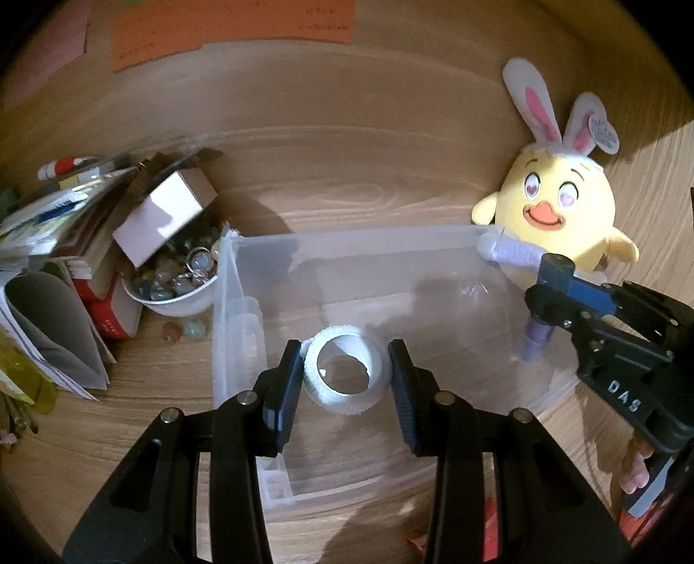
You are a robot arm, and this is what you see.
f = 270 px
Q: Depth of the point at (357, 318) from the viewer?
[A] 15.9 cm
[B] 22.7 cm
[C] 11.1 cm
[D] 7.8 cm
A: [B] 22.7 cm
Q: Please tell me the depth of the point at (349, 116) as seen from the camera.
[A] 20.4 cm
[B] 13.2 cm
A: [A] 20.4 cm
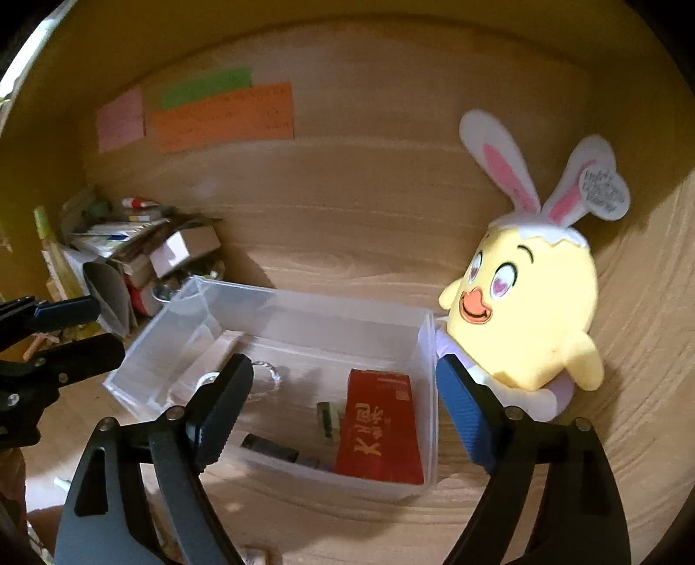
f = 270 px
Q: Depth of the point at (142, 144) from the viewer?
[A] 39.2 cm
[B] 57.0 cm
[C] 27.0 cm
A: [C] 27.0 cm
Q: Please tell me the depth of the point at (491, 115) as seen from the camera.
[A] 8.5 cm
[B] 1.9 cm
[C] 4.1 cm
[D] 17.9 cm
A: [D] 17.9 cm
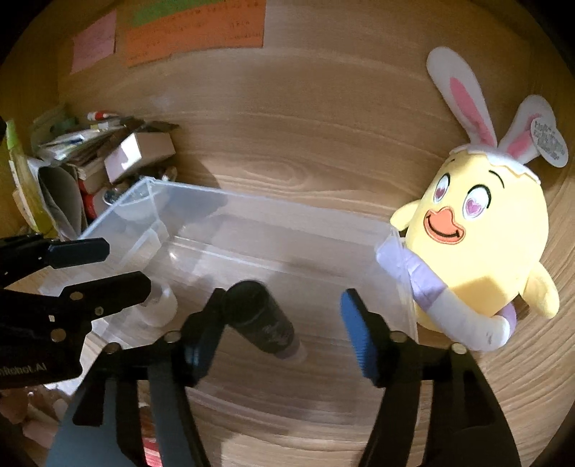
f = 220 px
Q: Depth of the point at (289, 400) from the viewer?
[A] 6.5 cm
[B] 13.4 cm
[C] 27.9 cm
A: [B] 13.4 cm
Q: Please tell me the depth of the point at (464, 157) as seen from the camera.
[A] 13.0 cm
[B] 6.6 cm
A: [A] 13.0 cm
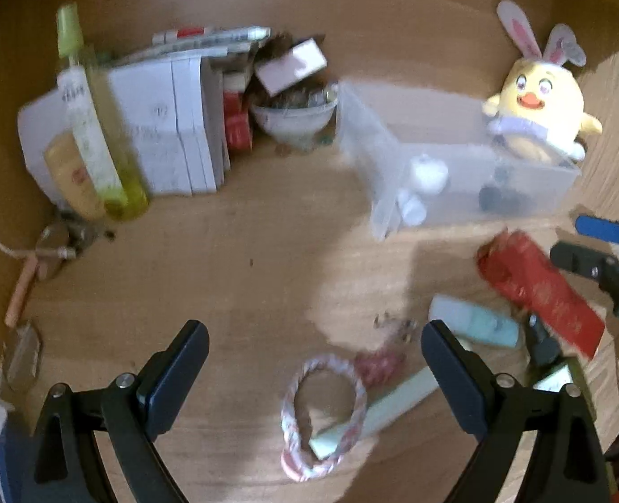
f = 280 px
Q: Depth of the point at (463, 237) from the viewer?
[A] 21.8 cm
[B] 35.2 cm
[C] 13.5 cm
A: [A] 21.8 cm
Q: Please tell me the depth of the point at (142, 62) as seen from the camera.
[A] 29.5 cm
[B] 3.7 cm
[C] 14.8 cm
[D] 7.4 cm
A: [C] 14.8 cm
